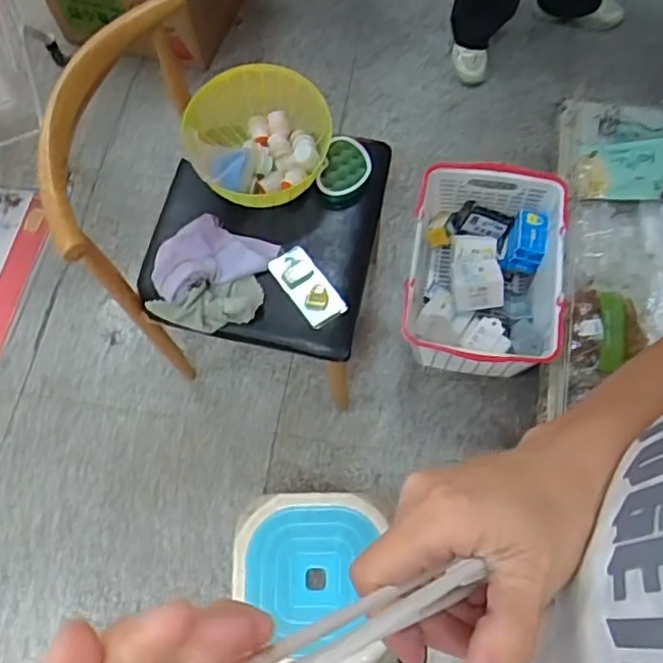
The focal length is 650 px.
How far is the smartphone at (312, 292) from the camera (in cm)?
112.8
